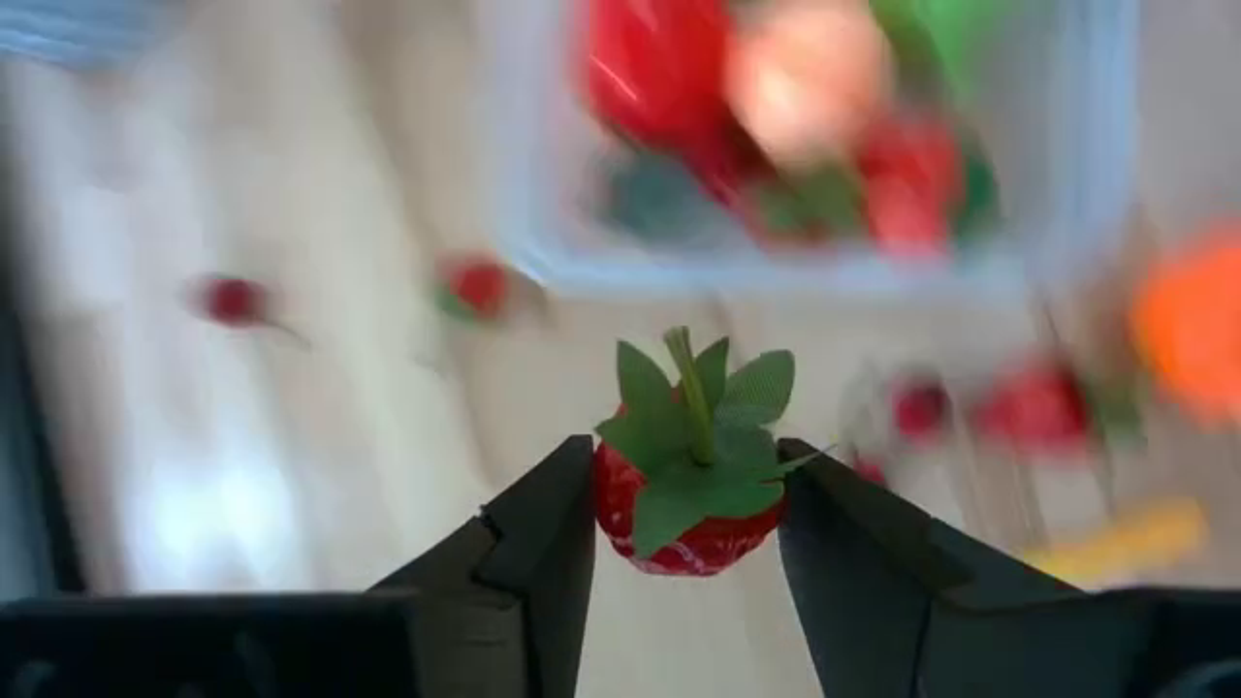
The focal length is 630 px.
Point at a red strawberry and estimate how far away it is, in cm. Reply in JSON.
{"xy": [1032, 415], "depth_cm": 19.4}
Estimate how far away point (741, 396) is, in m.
0.102
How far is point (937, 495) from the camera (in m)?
0.223
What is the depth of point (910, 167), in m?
0.191
